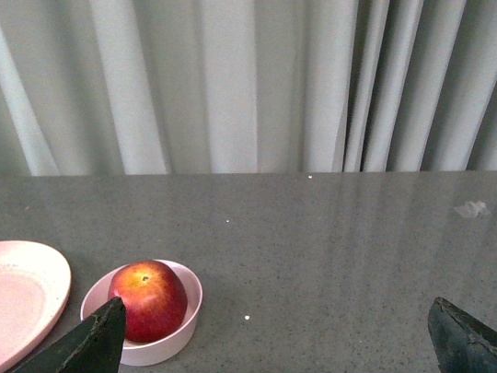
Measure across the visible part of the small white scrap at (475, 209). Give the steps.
Physical size ≈ 5.7 cm
Endpoints: (454, 209), (488, 209)
Size in the image = 488 - 454 = 34 px
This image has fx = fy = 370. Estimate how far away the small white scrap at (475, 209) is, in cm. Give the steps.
Depth = focal length * physical size / size in the image = 370 * 5.7 / 34 = 62.0 cm
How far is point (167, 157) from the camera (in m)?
0.738
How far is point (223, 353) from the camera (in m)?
0.364
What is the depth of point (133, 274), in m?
0.357
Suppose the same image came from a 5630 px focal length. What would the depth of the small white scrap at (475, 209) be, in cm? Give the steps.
Depth = focal length * physical size / size in the image = 5630 * 5.7 / 34 = 943.9 cm
